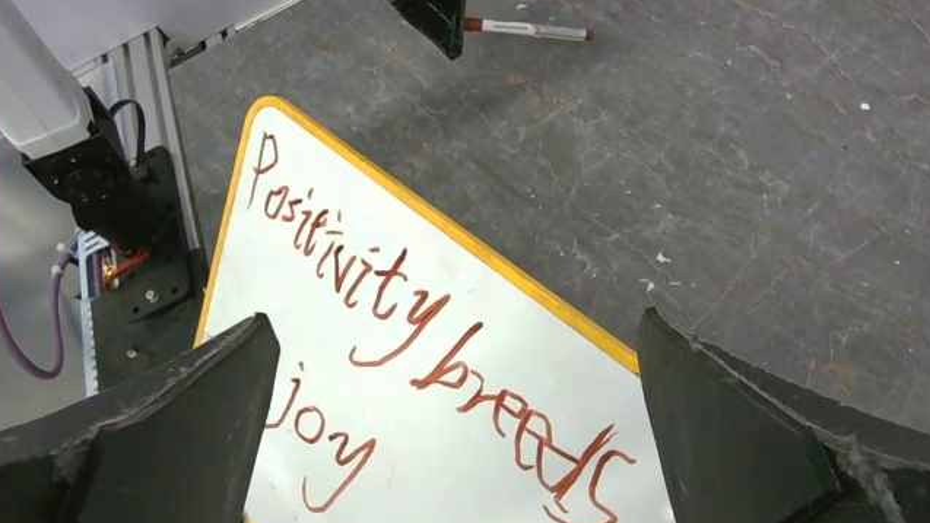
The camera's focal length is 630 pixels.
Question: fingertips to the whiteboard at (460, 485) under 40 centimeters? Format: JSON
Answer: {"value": true}

